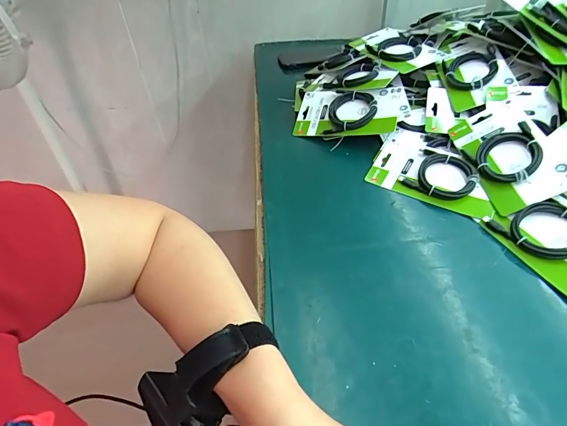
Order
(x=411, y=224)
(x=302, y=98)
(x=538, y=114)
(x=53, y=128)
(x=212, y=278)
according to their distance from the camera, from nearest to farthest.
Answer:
(x=212, y=278), (x=411, y=224), (x=538, y=114), (x=302, y=98), (x=53, y=128)

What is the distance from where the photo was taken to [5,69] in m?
0.745

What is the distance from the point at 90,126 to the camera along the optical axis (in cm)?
124.5

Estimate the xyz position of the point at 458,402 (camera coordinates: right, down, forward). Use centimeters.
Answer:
(14.9, 16.0, 30.2)

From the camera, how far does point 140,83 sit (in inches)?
46.26

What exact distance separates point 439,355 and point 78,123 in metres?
1.277

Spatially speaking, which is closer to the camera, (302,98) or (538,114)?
(538,114)

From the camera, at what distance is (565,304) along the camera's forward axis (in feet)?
1.197

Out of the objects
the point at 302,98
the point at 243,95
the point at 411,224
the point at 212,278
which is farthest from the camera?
the point at 243,95

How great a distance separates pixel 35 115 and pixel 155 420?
1.001 metres

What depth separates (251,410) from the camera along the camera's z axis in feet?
0.735

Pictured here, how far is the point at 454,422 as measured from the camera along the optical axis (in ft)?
0.956

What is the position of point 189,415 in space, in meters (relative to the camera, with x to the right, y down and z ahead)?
(-0.060, 0.131, 0.243)

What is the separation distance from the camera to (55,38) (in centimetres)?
109.4

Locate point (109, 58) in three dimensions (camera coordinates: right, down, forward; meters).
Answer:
(-0.517, -0.460, 1.130)

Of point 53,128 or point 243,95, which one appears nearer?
point 53,128

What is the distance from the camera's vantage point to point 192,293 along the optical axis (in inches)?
11.85

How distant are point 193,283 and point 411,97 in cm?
53.2

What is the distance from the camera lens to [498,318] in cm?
35.4

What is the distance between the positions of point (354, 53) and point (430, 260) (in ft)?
1.605

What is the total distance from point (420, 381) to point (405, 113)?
0.425 metres

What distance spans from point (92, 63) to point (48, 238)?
1.098 meters

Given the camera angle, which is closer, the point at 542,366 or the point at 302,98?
the point at 542,366
